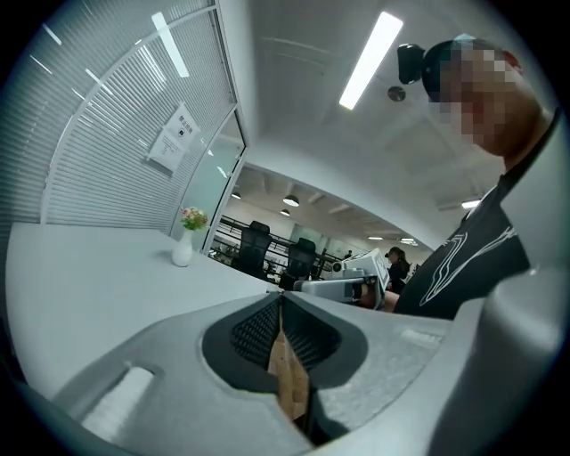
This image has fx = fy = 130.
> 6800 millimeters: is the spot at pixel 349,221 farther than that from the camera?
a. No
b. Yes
a
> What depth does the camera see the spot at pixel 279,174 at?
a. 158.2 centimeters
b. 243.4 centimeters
b
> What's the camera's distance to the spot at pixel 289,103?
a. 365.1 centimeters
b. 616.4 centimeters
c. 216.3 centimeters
c
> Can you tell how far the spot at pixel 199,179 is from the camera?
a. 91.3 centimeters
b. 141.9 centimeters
b
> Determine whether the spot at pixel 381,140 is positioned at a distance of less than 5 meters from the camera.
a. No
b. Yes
b
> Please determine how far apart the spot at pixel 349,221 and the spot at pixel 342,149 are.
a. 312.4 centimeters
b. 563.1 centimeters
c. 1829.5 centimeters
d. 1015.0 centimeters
a
